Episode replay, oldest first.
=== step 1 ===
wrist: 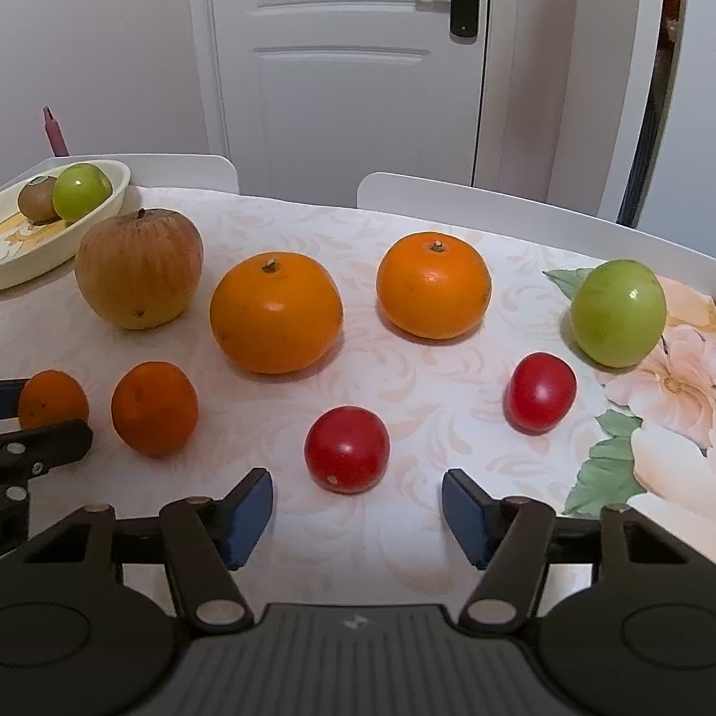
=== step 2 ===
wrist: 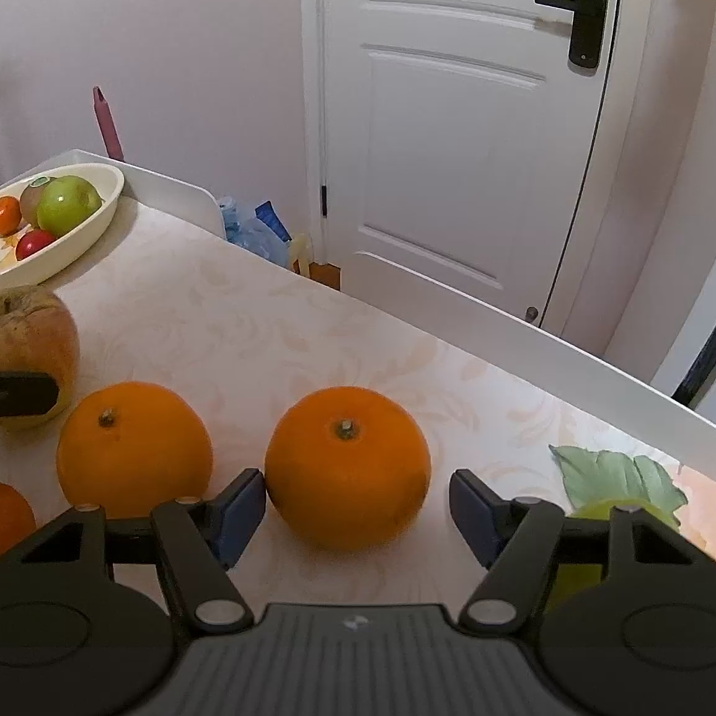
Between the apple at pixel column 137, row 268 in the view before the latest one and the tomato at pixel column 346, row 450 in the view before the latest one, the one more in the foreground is the tomato.
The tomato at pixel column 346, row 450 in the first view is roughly 1.2 in across.
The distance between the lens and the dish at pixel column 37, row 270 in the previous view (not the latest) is 10.7 in.
